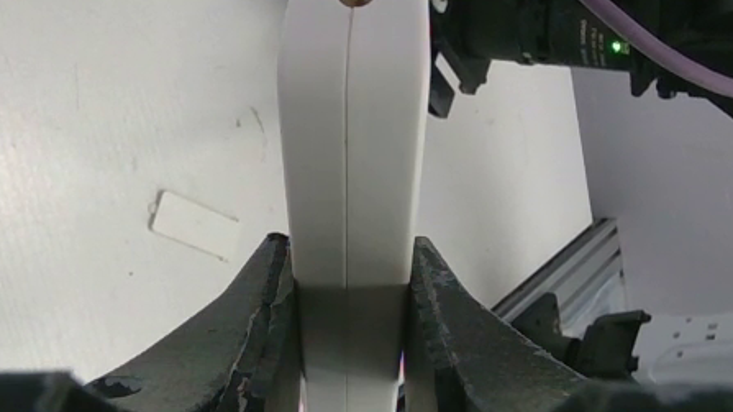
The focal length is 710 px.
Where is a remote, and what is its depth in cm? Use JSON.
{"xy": [356, 127], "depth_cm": 9.3}
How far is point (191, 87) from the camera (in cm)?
41.6
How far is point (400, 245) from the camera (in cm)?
10.8
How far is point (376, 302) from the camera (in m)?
0.116
